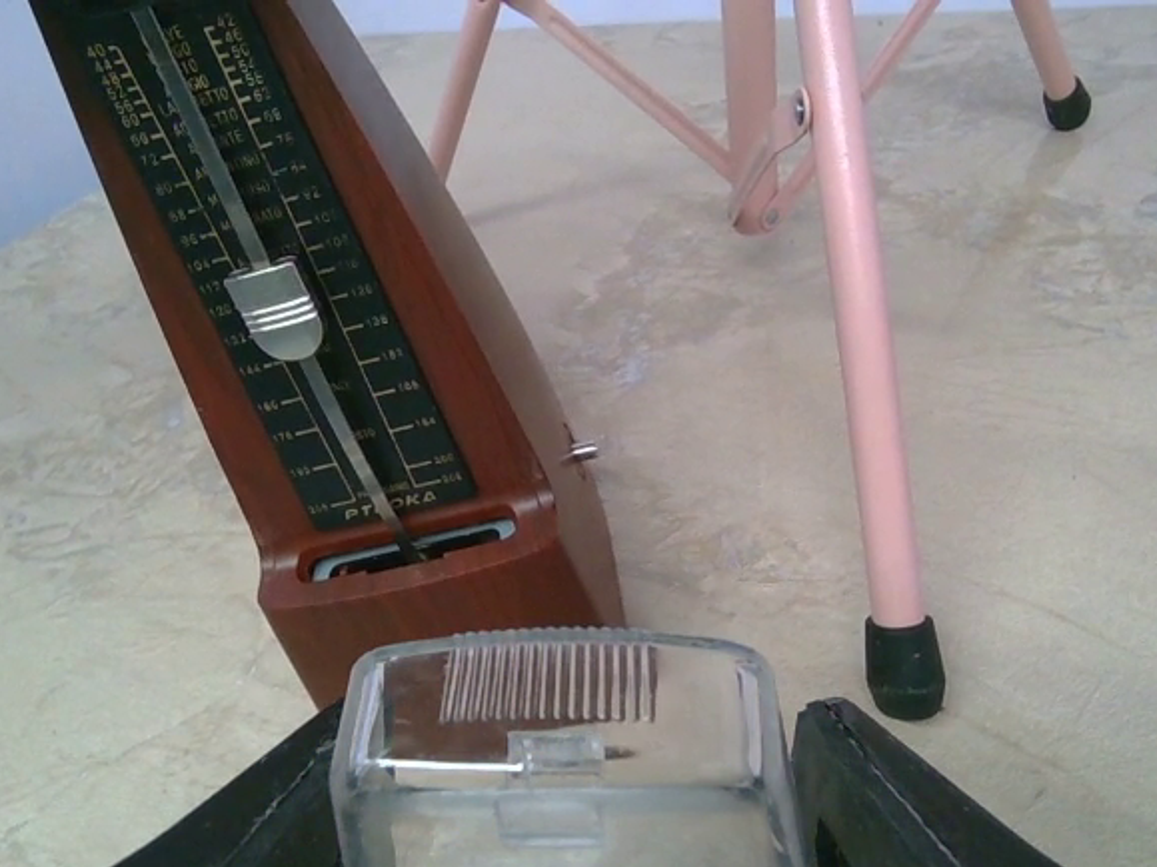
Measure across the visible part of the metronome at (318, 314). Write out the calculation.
Actual span: about 7.5 cm
Edges: (178, 369), (482, 252)
Span in pixels = sqrt((482 - 178)^2 + (369 - 252)^2) = 326 px
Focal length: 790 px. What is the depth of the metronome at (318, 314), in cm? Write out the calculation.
Distance from the camera = focal length * actual span / span in pixels = 790 * 7.5 / 326 = 18.2 cm
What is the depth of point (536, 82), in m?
0.603
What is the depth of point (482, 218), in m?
0.461
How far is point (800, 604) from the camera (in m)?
0.242
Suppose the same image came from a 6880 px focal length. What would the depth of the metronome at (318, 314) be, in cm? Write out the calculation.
Distance from the camera = focal length * actual span / span in pixels = 6880 * 7.5 / 326 = 158.3 cm
